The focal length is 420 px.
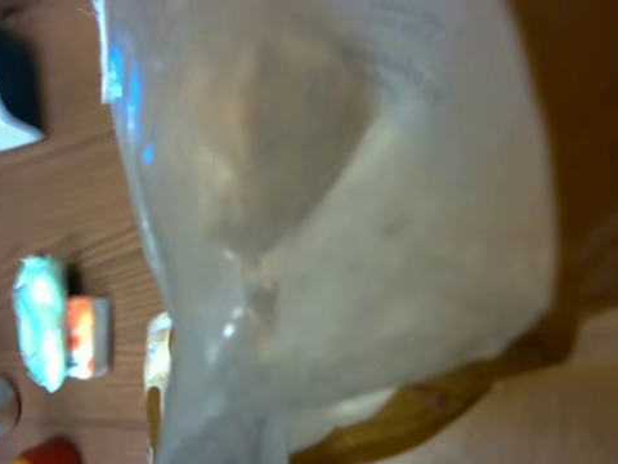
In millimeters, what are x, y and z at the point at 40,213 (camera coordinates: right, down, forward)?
(-289, -20, 426)

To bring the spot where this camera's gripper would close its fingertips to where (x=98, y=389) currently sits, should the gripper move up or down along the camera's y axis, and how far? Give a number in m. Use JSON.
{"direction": "down", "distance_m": 0.126}

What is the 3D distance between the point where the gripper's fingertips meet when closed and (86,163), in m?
0.393

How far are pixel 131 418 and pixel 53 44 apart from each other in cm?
39.1

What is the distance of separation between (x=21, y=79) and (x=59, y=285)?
217 millimetres

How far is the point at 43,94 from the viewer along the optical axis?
420mm

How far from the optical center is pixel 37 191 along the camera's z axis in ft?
1.398

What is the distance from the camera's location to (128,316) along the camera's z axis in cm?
39.4

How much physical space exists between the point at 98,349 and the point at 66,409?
0.336 ft

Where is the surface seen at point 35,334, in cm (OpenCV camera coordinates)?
(-26.6, 10.0, 38.4)

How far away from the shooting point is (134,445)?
397 mm

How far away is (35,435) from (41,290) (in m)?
0.190

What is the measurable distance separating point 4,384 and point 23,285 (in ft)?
0.459

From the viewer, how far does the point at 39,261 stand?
0.382 meters

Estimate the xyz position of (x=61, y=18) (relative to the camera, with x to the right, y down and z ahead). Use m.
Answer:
(-0.257, -0.221, 0.410)

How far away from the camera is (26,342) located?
0.398 m

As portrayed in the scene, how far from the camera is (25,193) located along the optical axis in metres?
0.432

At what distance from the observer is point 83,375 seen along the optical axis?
0.377 m

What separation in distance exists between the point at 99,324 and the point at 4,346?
16.7 centimetres

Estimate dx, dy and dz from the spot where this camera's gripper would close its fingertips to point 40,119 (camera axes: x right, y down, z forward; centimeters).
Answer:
(-27.8, -15.4, 32.5)

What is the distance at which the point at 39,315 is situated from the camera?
14.84 inches
